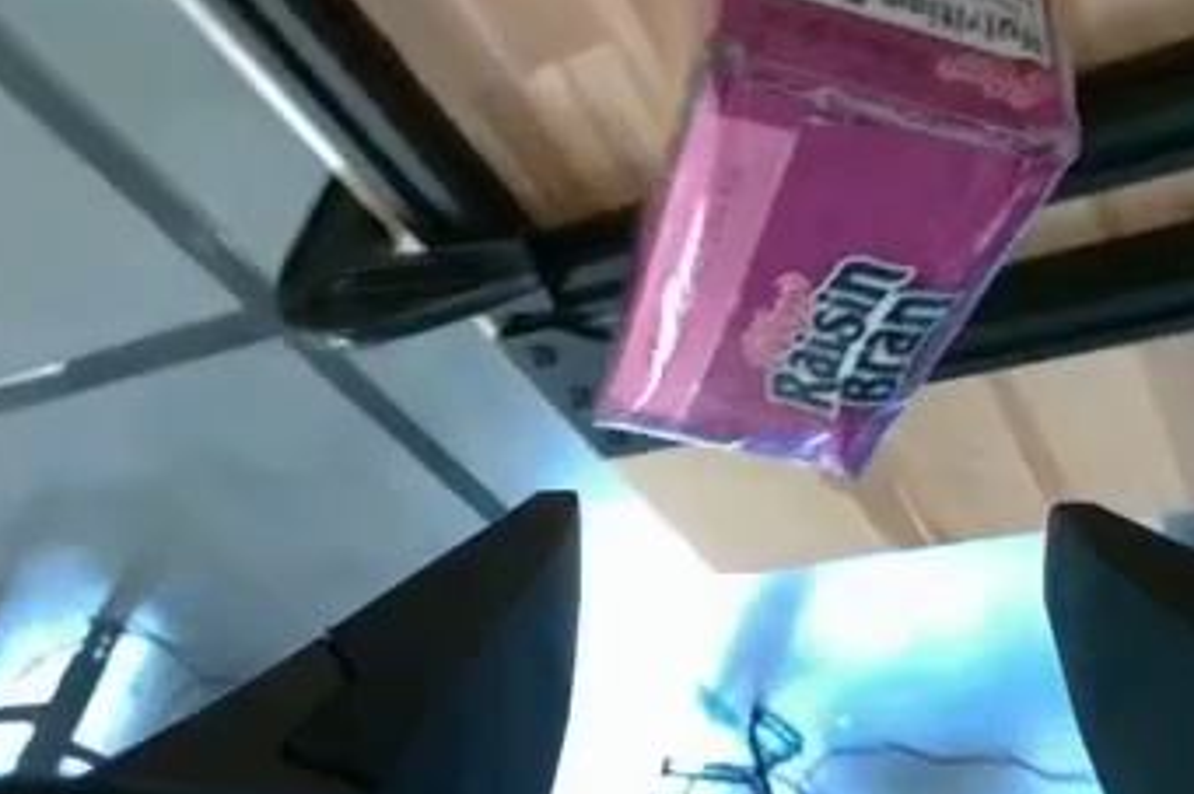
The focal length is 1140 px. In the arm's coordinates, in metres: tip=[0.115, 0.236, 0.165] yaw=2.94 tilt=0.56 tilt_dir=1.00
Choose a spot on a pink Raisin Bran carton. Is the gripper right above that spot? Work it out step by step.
Pink Raisin Bran carton: pixel (852, 166)
Where the gripper would land: (871, 269)
Error right in the image ≈ -0.004 m
Error up in the image ≈ 0.015 m
Image right, in the arm's axes = (cos(yaw), sin(yaw)) = (cos(2.94), sin(2.94)) = (-0.980, 0.200)
Image up, in the arm's axes = (-sin(yaw), cos(yaw)) = (-0.200, -0.980)
Move = error right × image right + error up × image up = -0.004 × (-0.980, 0.200) + 0.015 × (-0.200, -0.980) = (0.001, -0.015) m
Target = tip + move = (0.115, 0.236) + (0.001, -0.015) = (0.116, 0.221) m
Distance to move = √(0.001² + (-0.015)²) = 0.015 m
Lined up (within 0.02 m)? 0.015 < 0.02, so yes
